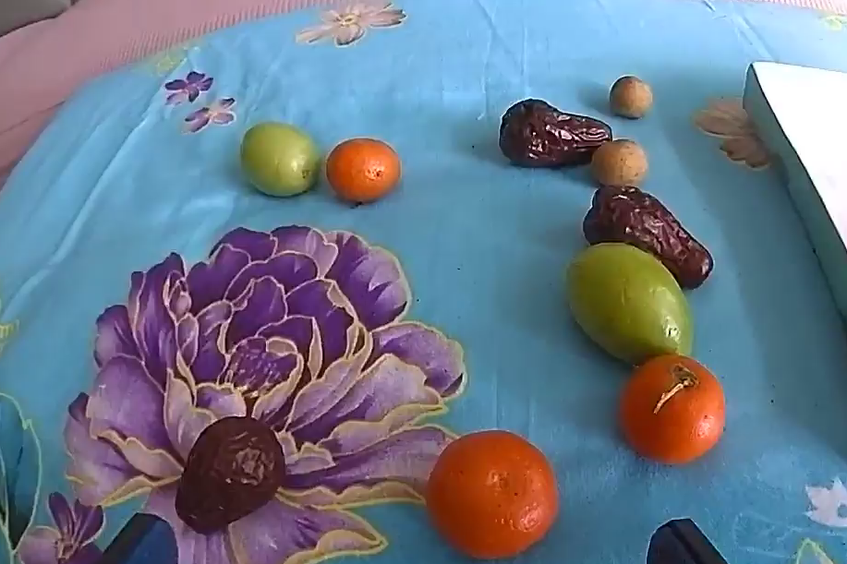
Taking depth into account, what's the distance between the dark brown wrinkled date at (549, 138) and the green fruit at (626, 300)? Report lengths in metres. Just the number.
0.104
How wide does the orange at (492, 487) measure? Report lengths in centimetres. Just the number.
3.7
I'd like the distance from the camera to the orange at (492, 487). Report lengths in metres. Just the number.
0.152
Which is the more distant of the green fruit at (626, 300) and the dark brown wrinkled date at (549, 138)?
dark brown wrinkled date
